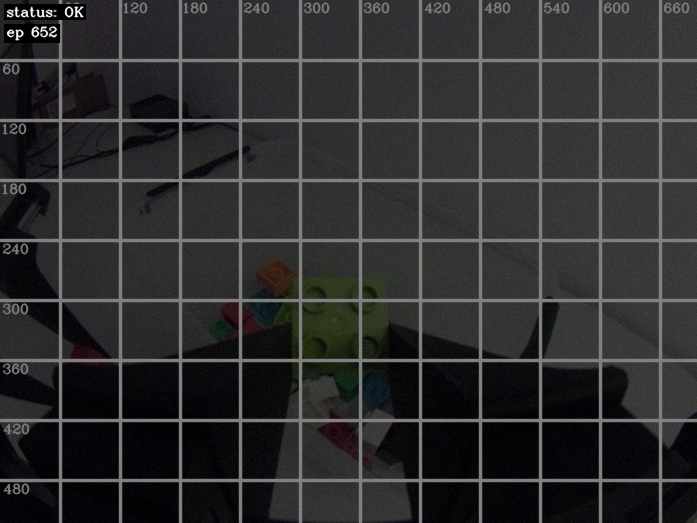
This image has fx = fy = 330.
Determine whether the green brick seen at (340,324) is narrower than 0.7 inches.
no
